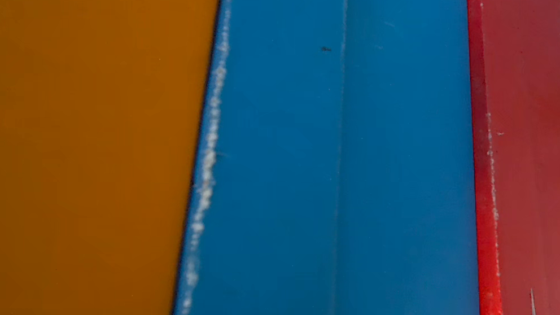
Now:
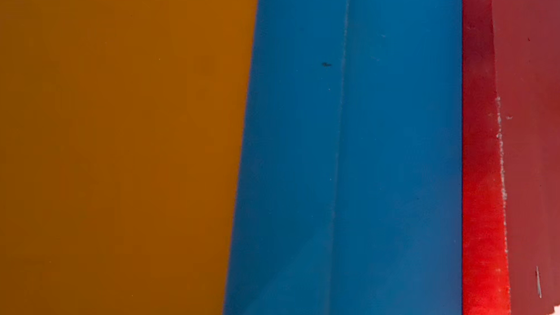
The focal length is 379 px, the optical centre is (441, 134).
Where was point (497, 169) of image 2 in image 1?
[489, 185]
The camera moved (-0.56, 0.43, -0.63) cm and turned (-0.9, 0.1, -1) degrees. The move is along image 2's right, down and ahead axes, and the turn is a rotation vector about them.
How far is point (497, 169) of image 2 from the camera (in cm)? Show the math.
Same point in image 1: (489, 185)
Lens distortion: small
Without the rotation = (489, 185) rotated by (0.9, -0.1, 1) degrees = (487, 180)
Disparity in y = 180 - 169 = 11 px
Pixels from centre = 180 - 134 = 46 px
Depth = (focal length · move down - pixels from centre · move ahead) / disparity = (379 · 0.43 - 46 · (-0.63)) / 11 = (162.97 - (-28.98)) / 11 = 191.95 / 11 = 17.4 cm
